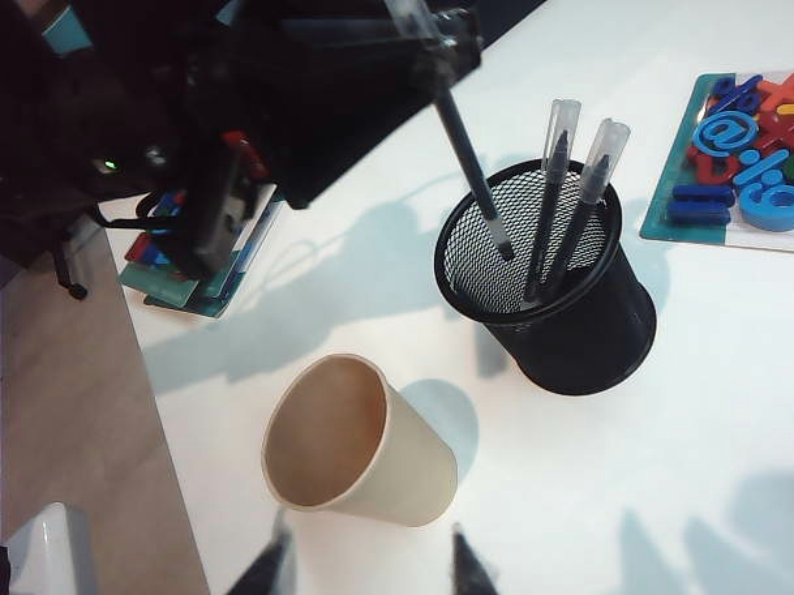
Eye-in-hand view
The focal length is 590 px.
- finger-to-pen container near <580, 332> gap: 199 mm
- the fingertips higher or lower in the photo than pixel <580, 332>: lower
